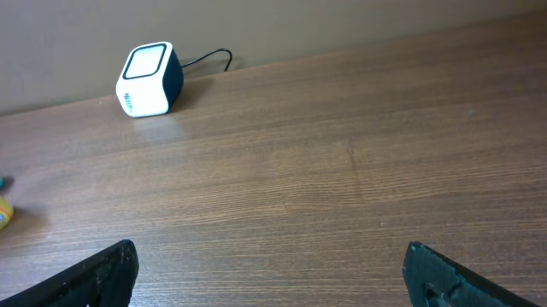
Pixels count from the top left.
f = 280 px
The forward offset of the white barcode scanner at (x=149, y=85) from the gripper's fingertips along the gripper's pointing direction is 38.4cm.
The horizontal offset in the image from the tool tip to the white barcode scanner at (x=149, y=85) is 20.2cm to the left.
